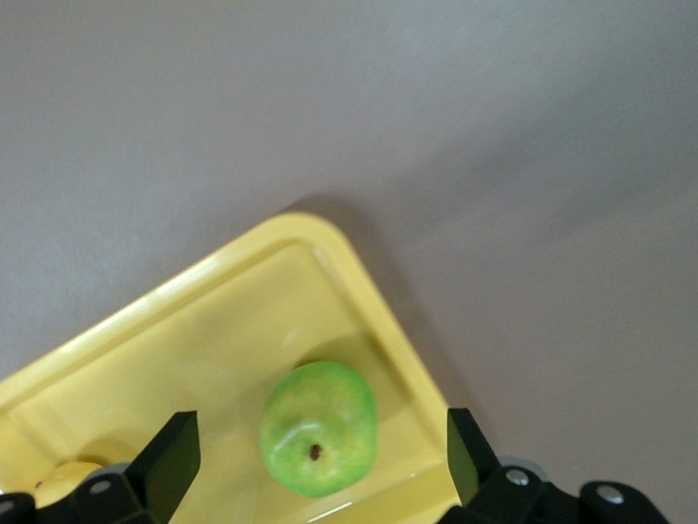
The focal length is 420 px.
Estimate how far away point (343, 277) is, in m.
0.263
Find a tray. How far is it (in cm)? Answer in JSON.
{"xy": [164, 328], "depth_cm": 30.3}
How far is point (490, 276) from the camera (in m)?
0.295
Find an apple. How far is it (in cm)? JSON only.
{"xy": [319, 428], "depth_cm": 25.3}
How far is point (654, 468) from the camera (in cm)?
34.7
